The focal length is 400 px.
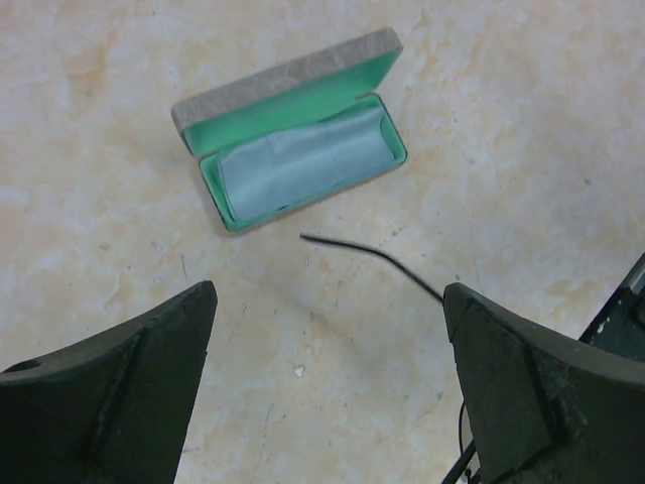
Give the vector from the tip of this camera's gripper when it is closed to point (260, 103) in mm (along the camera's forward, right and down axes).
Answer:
(100, -44, -108)

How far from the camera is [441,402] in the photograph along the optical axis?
32.1 centimetres

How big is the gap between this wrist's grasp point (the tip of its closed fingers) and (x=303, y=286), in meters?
0.168

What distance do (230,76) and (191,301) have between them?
0.257 meters

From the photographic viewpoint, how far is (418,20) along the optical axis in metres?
0.360

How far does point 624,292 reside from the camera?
0.358 meters

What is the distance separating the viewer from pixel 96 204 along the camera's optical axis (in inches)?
11.72

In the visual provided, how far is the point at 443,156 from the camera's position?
1.139 feet

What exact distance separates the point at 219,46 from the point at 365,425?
1.087 feet

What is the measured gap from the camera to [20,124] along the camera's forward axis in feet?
0.971

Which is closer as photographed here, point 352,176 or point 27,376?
point 27,376

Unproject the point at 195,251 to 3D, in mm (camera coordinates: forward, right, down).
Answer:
(305, -103, 7)

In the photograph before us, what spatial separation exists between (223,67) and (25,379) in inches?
12.45

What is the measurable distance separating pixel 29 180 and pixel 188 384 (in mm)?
264

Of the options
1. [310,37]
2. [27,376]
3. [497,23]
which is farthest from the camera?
[497,23]

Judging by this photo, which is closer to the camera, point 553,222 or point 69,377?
point 69,377

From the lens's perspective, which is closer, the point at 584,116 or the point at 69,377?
the point at 69,377

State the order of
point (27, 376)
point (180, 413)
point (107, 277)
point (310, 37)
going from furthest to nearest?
point (310, 37) → point (107, 277) → point (180, 413) → point (27, 376)

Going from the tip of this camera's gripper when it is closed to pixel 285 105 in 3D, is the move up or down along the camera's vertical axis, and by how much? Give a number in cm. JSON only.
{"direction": "up", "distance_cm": 11.4}

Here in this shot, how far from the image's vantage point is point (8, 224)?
28.7 centimetres

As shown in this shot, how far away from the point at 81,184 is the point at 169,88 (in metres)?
0.102

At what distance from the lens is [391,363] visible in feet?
1.046

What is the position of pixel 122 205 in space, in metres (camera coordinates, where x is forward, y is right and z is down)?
(0.301, -0.158, -0.029)

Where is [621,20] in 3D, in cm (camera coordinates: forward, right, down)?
(39.6, 29.8, -22.5)

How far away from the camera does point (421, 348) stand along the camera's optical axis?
1.063ft

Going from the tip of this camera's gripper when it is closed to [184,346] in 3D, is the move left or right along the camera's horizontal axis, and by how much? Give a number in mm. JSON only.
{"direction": "left", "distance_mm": 44}

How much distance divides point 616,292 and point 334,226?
269mm
